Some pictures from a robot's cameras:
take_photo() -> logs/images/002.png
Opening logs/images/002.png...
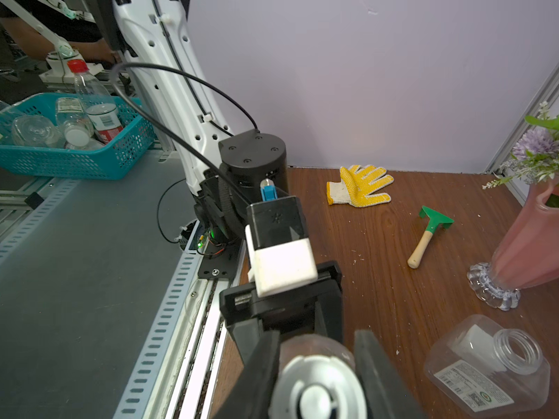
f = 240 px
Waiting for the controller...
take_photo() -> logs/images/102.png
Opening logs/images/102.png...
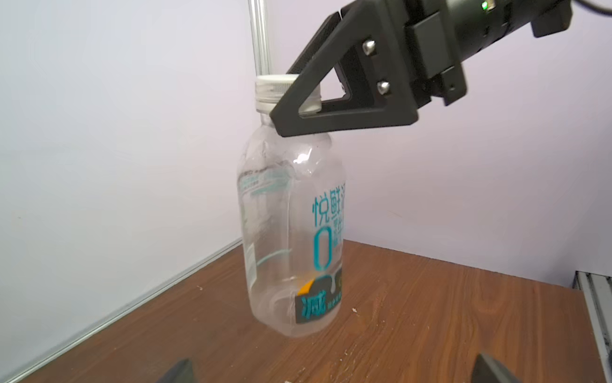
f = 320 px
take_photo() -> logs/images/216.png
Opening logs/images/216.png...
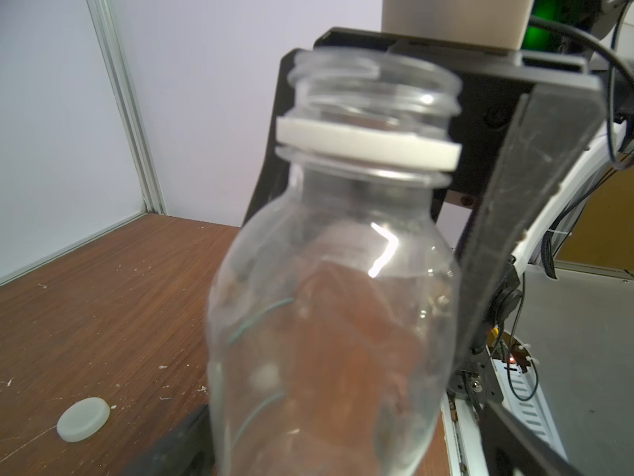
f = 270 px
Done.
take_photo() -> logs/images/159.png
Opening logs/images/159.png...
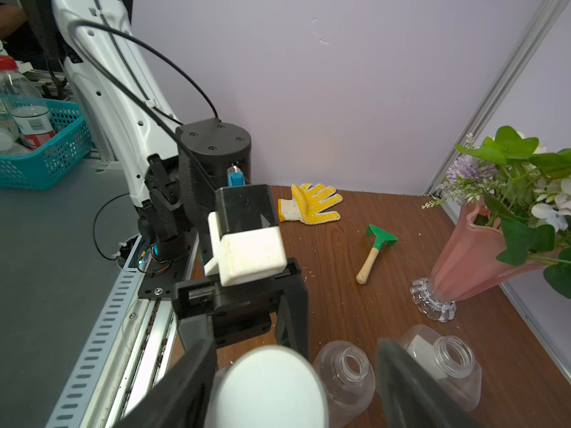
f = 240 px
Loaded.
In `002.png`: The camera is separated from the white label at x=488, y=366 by 239 mm.
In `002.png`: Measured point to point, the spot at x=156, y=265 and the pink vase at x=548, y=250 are 668 mm apart.
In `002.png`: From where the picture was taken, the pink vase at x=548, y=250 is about 286 mm away.
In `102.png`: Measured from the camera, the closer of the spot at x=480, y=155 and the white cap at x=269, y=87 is the white cap at x=269, y=87.
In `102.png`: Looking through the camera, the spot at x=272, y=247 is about 213 mm away.
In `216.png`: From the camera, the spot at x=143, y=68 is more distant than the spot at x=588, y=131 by 555 mm.
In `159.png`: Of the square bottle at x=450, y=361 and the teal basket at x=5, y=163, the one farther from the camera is the teal basket.
